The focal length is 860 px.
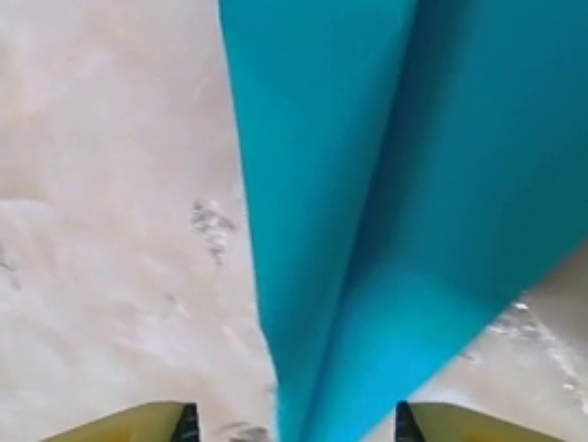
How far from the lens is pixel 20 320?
175 mm

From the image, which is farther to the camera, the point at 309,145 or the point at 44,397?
the point at 44,397

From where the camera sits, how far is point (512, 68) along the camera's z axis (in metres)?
0.100

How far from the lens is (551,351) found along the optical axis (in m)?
0.112

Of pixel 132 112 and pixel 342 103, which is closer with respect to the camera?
pixel 342 103

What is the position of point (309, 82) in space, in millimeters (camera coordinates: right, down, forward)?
(2, -18, 112)

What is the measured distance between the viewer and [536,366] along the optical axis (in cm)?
11.4

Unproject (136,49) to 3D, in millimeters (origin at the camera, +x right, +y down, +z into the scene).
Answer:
(-25, -27, 135)

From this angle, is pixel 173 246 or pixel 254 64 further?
pixel 173 246

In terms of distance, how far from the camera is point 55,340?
17.0 centimetres

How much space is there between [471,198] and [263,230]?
3.1cm

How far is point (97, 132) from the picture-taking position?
0.478 ft

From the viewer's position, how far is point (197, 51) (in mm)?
128

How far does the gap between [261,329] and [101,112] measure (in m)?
0.045

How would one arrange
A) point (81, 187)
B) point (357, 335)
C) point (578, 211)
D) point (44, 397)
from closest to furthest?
1. point (578, 211)
2. point (357, 335)
3. point (81, 187)
4. point (44, 397)

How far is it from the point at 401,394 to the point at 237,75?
0.050 meters

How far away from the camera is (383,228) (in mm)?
116

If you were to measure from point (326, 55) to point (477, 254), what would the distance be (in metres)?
0.032

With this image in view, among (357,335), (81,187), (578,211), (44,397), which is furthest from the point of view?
(44,397)

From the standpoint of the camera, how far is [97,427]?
0.086m

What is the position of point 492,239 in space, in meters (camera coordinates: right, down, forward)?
(0.025, 0.002, 0.109)

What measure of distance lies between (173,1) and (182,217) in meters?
0.035

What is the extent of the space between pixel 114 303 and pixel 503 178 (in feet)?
0.261
